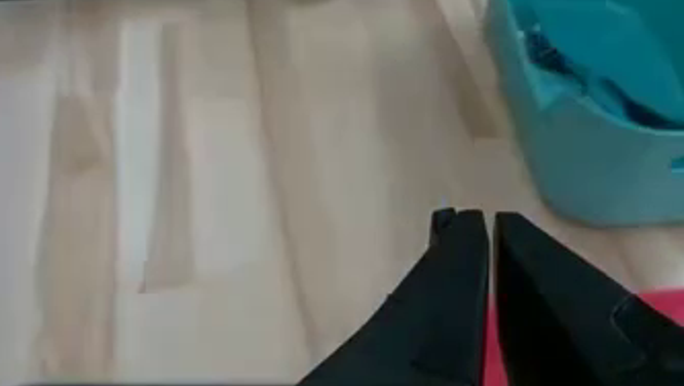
the surface at column 226, row 239 to the surface at column 680, row 136 straight line: 27.2 cm
farther target (the surface at column 185, row 7, the surface at column 323, row 243): the surface at column 185, row 7
closer one (the surface at column 467, row 11, the surface at column 122, row 370): the surface at column 122, row 370
the surface at column 680, row 136 camera depth: 34.1 cm
estimated depth of the surface at column 226, row 239: 42.4 cm
